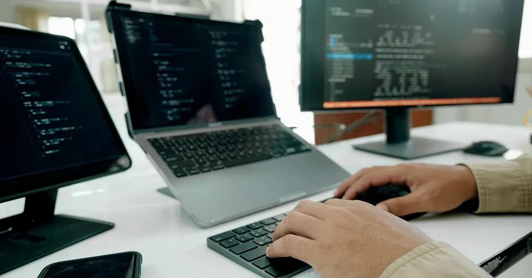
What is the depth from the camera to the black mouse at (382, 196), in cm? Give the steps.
Edges: (367, 189), (425, 213)
Physical size parallel to the image plane ≈ 10.5 cm
Size in the image = √((425 − 367)² + (213 − 189)²) = 63 px
Focal length ≈ 370 px
Distance = focal length × physical size / size in the image = 370 × 10.5 / 63 = 61.7 cm
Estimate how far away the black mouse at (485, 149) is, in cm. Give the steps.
Edges: (463, 149), (507, 151)
Physical size parallel to the image plane ≈ 11.3 cm
Size in the image = √((507 − 463)² + (151 − 149)²) = 44 px
Distance = focal length × physical size / size in the image = 370 × 11.3 / 44 = 95.0 cm
